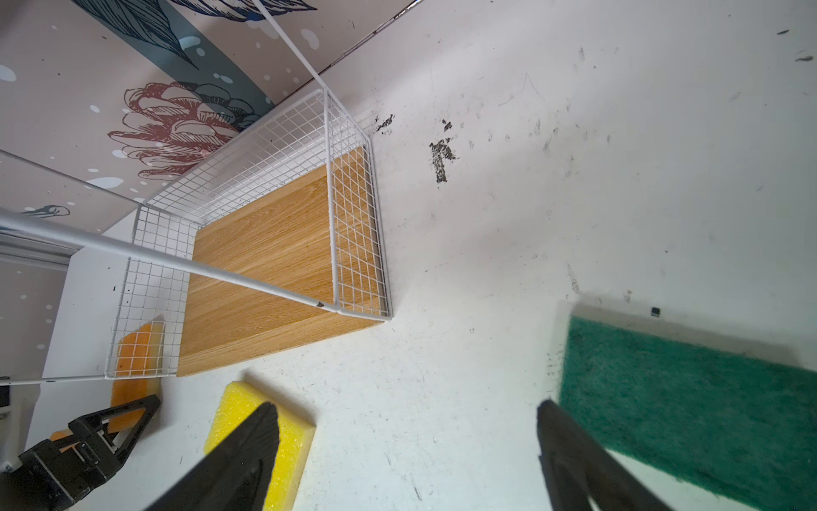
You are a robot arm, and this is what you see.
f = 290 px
[request] Which side of the jaws is the yellow sponge at (x=242, y=398) on in the picture, left or right?
[reply] left
[request] Should the dark green sponge at (x=710, y=414) go left or right, in this view, to end up in line with the gripper?
[reply] left
[request] Against the dark green sponge at (x=710, y=414), is the yellow sponge at (x=242, y=398) farther from or nearer to the camera? Reply farther or closer.
[reply] farther
